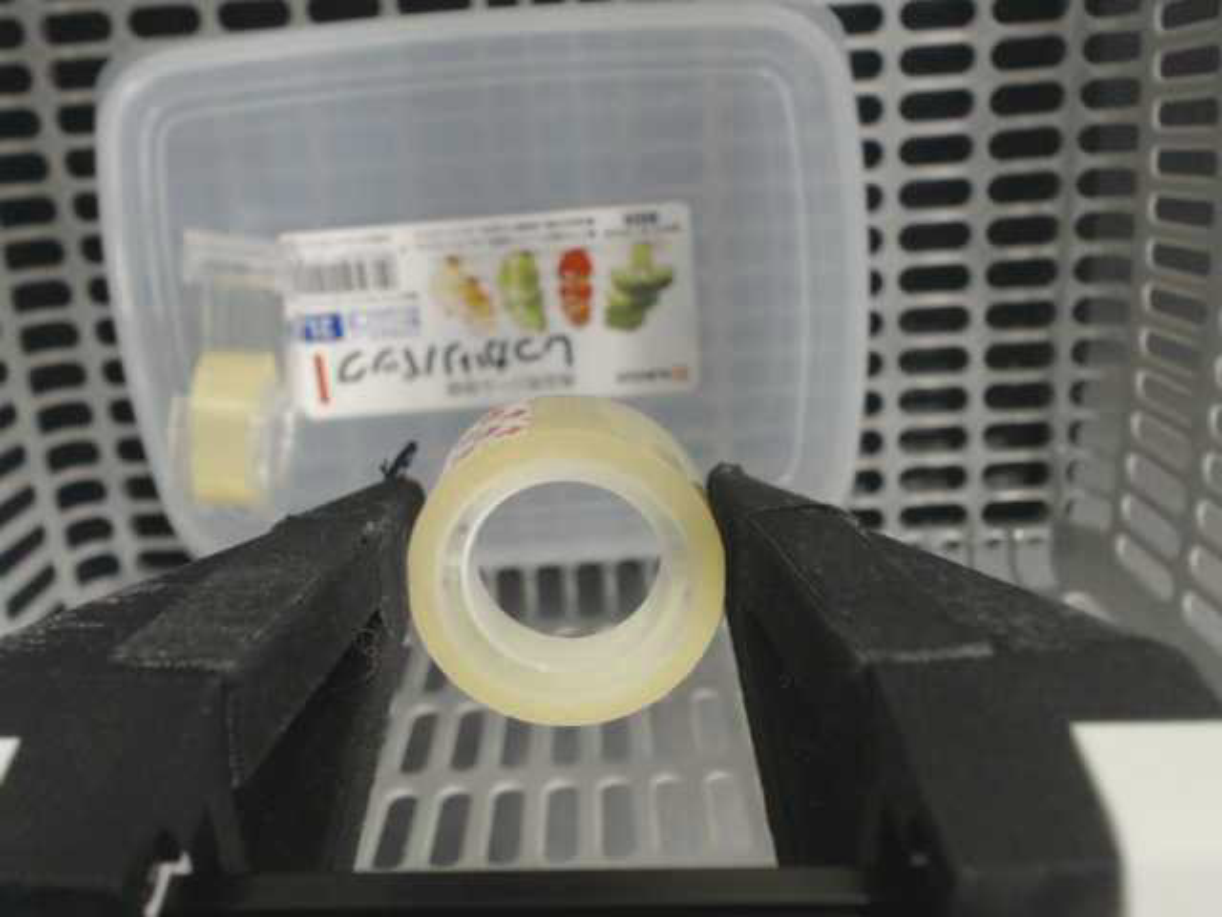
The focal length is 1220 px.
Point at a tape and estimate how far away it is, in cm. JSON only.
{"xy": [235, 381], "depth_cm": 32.1}
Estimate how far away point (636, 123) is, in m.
0.331
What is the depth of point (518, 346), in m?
0.348
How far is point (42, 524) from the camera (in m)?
0.430
